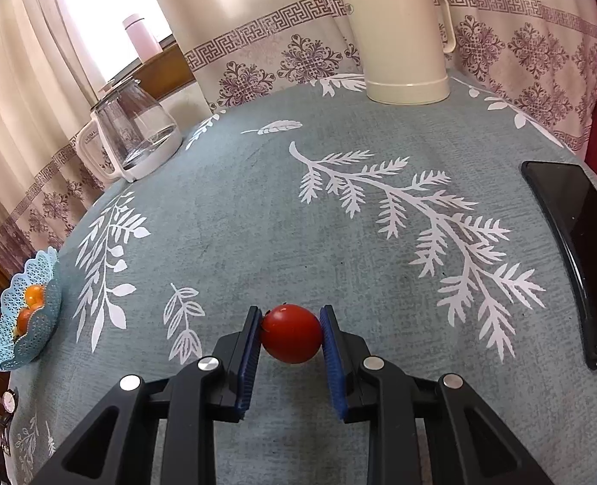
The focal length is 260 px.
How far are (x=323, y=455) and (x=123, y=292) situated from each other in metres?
0.224

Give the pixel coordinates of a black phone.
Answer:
[581,255]

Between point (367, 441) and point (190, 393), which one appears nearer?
point (190, 393)

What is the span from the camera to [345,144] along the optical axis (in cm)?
24.8

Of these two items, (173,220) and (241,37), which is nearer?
(173,220)

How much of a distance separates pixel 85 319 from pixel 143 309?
10.3cm

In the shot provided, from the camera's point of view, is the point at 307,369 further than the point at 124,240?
No

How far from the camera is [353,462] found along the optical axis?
81 millimetres

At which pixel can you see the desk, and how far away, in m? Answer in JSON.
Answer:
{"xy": [250, 221], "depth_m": 0.215}

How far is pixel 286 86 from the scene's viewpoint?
521 millimetres

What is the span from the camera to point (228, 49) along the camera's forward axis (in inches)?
17.72

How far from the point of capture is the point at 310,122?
0.312 metres

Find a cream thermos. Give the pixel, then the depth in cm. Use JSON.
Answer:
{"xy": [401, 36], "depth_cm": 22.6}

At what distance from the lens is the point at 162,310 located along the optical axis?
180 millimetres

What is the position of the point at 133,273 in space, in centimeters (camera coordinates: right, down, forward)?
(-16.5, 3.1, 22.7)

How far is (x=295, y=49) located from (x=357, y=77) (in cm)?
16.8

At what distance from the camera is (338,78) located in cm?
41.3

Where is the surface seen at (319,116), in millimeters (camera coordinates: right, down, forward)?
(28, -166, 320)

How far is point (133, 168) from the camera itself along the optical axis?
16.72 inches

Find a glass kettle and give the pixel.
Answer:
(134, 135)

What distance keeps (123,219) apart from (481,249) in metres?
0.415
